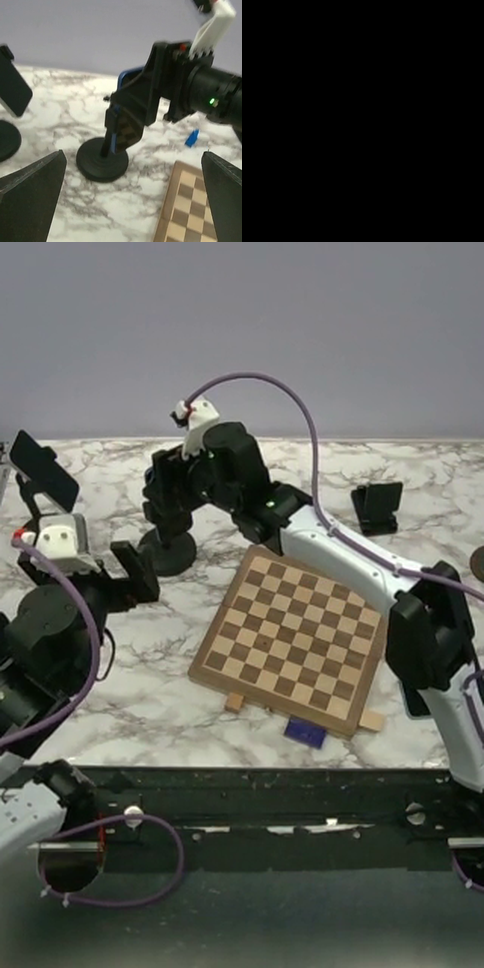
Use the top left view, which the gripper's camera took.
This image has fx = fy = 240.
Need to know: does aligning with the black round-based phone stand at (103, 159) require a leftward move of the jaws?
Answer:
yes
how far do I still have to push forward to be even with the black round-based phone stand at (103, 159)
A rough figure will do. Say it as you would aloud.
Answer:
nineteen centimetres
